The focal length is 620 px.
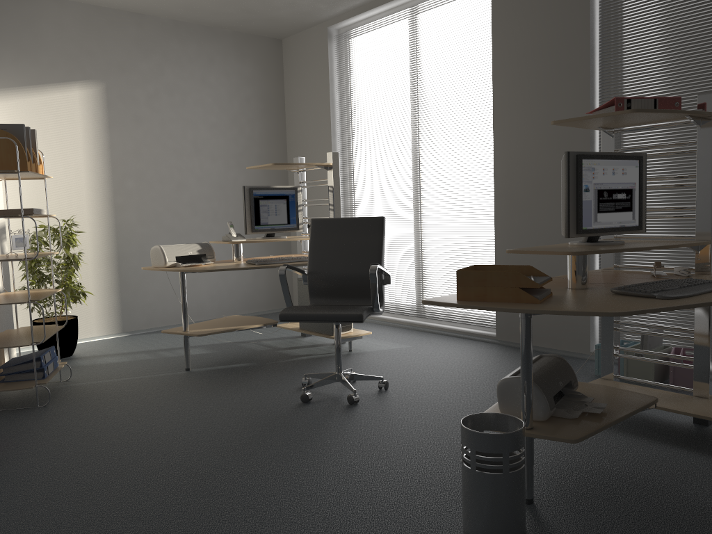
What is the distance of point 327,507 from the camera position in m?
2.27

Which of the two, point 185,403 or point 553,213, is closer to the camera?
point 185,403

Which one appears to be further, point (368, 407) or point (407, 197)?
point (407, 197)

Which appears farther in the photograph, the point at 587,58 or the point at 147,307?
the point at 147,307

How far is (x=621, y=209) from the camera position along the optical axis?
9.28ft

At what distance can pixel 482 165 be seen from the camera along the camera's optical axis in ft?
16.7

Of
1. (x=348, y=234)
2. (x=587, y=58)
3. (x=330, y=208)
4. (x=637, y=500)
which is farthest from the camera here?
(x=330, y=208)

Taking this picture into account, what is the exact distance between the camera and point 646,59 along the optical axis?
3913 mm

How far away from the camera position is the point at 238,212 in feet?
21.4

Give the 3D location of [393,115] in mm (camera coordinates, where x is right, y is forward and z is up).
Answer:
(352, 5833, 1431)

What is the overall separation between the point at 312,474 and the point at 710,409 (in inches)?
71.2

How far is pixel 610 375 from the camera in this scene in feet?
10.8

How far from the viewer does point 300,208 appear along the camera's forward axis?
5.04m

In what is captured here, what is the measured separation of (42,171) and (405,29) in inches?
128

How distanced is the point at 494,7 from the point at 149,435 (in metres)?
3.83

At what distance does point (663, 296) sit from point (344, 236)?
2.08 meters

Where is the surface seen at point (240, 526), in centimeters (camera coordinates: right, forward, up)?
(-40, 215, -90)

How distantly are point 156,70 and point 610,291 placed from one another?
4913 mm

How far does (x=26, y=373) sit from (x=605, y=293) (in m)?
3.30

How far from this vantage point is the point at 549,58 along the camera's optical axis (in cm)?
435

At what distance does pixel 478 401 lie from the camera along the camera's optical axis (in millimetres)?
3447

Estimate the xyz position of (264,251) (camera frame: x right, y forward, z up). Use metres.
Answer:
(-1.00, 6.74, 0.17)

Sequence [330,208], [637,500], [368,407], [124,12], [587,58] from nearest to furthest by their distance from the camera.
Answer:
1. [637,500]
2. [368,407]
3. [587,58]
4. [330,208]
5. [124,12]
